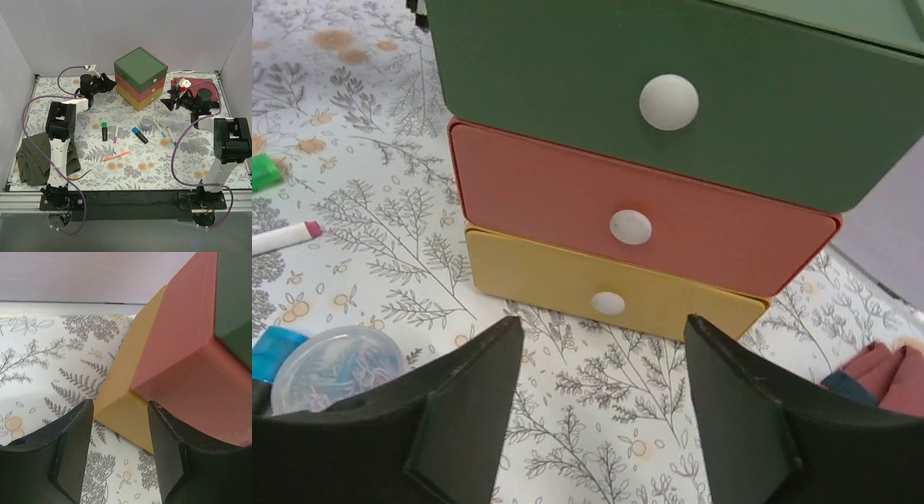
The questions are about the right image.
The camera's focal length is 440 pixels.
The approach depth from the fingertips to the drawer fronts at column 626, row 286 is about 83mm.
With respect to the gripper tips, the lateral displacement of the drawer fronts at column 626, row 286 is 13mm to the right.
